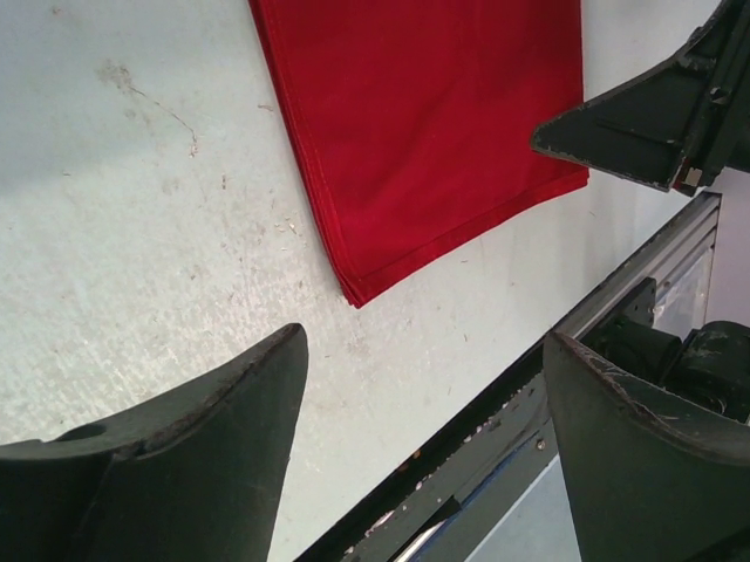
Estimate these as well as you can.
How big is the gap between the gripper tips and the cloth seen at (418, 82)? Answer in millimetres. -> 174
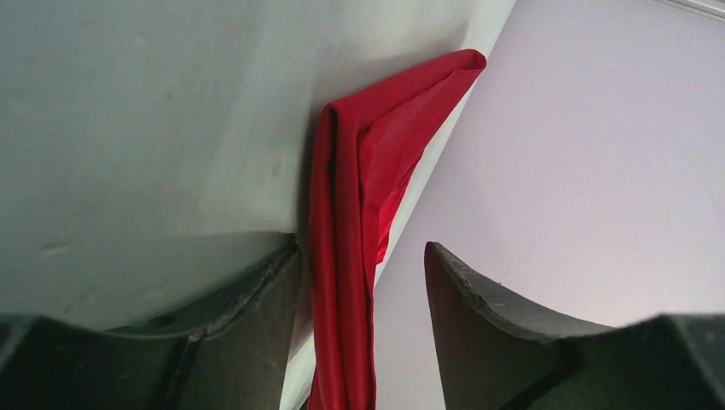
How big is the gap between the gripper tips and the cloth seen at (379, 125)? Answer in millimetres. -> 50
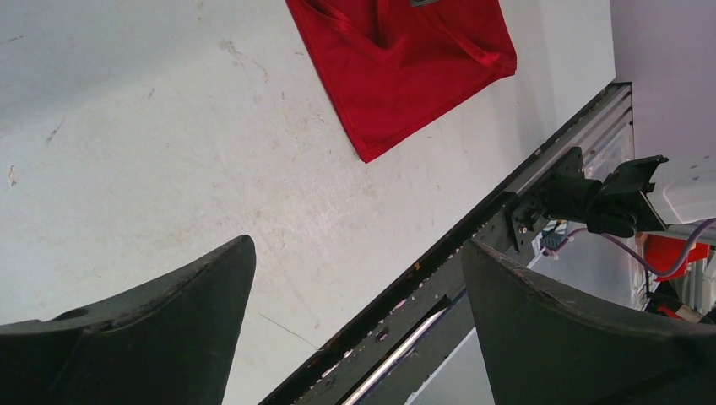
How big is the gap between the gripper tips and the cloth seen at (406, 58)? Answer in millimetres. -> 264
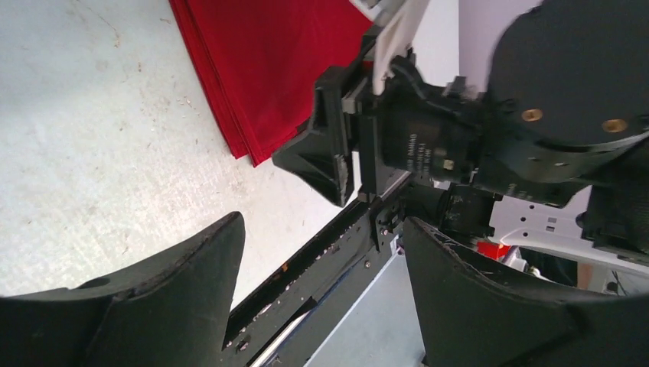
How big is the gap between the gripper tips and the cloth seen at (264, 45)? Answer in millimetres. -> 199
